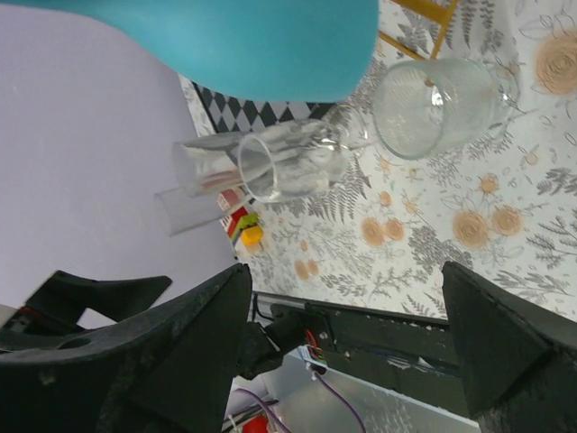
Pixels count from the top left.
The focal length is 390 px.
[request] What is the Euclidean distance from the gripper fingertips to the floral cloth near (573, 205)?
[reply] ~25.4 centimeters.
